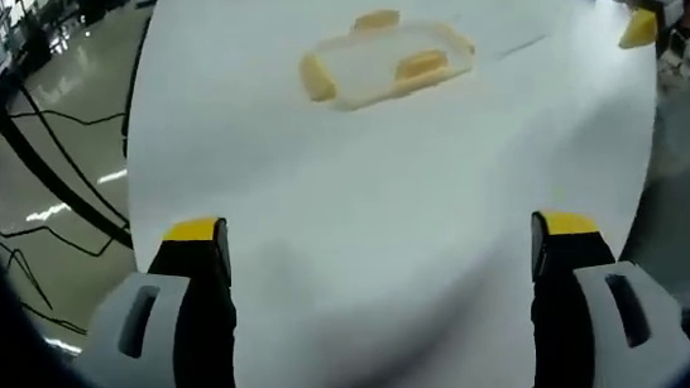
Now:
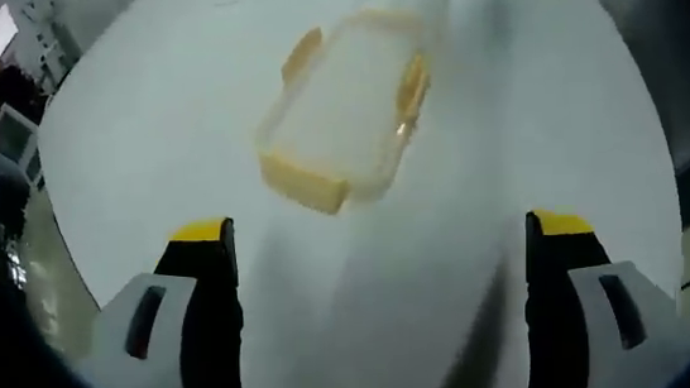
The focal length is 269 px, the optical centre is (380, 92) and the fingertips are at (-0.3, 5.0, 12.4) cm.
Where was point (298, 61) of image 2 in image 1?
[372, 22]
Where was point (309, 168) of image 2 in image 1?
[324, 71]
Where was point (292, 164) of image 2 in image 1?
[319, 66]
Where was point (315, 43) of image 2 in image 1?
[391, 21]
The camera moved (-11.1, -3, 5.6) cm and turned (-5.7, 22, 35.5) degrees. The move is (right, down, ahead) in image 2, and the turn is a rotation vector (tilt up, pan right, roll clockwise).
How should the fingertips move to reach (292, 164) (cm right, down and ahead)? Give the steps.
Same point in image 1: (319, 66)
Lens distortion: small
Corrected for the turn = (319, 66) rotated by (5.7, -22, -35.5) degrees = (186, 117)
Shift in x = 186 - 292 = -106 px
Pixels from centre = 186 - 380 = -194 px
Depth = (focal length * move right - pixels from centre * move ahead) / shift = (269 * (-11.1) - (-194) * 5.6) / (-106) = (-2985.9 - (-1086.4)) / (-106) = -1899.5 / (-106) = 17.9 cm
Right of the camera: about -6.2 cm
Down from the camera: about 5.1 cm
From the fingertips = (right, down, depth) - fingertips = (-6.2, 5.1, 17.9) - (-0.3, 5.0, 12.4) = (-5.9, 0.1, 5.5) cm
Would the fingertips close on that exact spot? no
